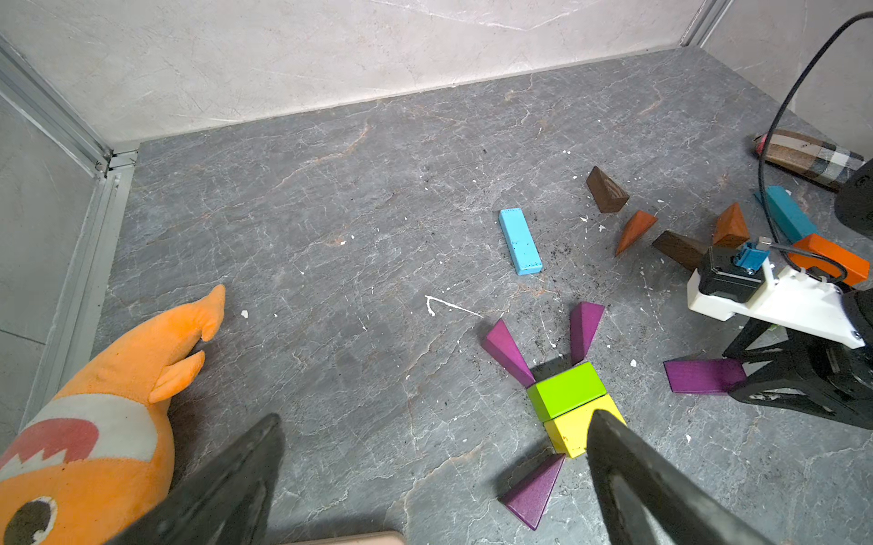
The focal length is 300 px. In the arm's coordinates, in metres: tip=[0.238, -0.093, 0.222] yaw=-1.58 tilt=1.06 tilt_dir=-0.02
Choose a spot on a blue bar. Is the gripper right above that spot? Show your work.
Blue bar: pixel (519, 241)
Where the gripper would land: (429, 461)
Gap right in the image ≈ 0.109 m
Gap up in the image ≈ 0.217 m
Image right, in the arm's axes = (cos(yaw), sin(yaw)) = (cos(-1.58), sin(-1.58)) = (-0.009, -1.000)
Image up, in the arm's axes = (-sin(yaw), cos(yaw)) = (1.000, -0.009)
Move = gap right × image right + gap up × image up = 0.109 × (-0.009, -1.000) + 0.217 × (1.000, -0.009) = (0.216, -0.111) m
New position = tip + move = (0.238, -0.093) + (0.216, -0.111) = (0.454, -0.204) m
Length of the move = √(0.216² + (-0.111)²) = 0.243 m
Lined up (within 0.02 m)? 0.243 ≥ 0.02, so no
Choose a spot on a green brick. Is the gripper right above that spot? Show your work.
Green brick: pixel (571, 388)
Where the gripper would land: (429, 461)
Gap right in the image ≈ 0.129 m
Gap up in the image ≈ 0.052 m
Image right, in the arm's axes = (cos(yaw), sin(yaw)) = (cos(-1.58), sin(-1.58)) = (-0.009, -1.000)
Image up, in the arm's axes = (-sin(yaw), cos(yaw)) = (1.000, -0.009)
Move = gap right × image right + gap up × image up = 0.129 × (-0.009, -1.000) + 0.052 × (1.000, -0.009) = (0.051, -0.129) m
New position = tip + move = (0.238, -0.093) + (0.051, -0.129) = (0.289, -0.222) m
Length of the move = √(0.051² + (-0.129)²) = 0.139 m
Lined up (within 0.02 m)? 0.139 ≥ 0.02, so no
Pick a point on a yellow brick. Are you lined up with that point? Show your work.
Yellow brick: pixel (565, 428)
Where the gripper would land: (429, 461)
Gap right in the image ≈ 0.116 m
Gap up in the image ≈ 0.022 m
Image right, in the arm's axes = (cos(yaw), sin(yaw)) = (cos(-1.58), sin(-1.58)) = (-0.009, -1.000)
Image up, in the arm's axes = (-sin(yaw), cos(yaw)) = (1.000, -0.009)
Move = gap right × image right + gap up × image up = 0.116 × (-0.009, -1.000) + 0.022 × (1.000, -0.009) = (0.021, -0.116) m
New position = tip + move = (0.238, -0.093) + (0.021, -0.116) = (0.259, -0.209) m
Length of the move = √(0.021² + (-0.116)²) = 0.118 m
Lined up (within 0.02 m)? 0.118 ≥ 0.02, so no
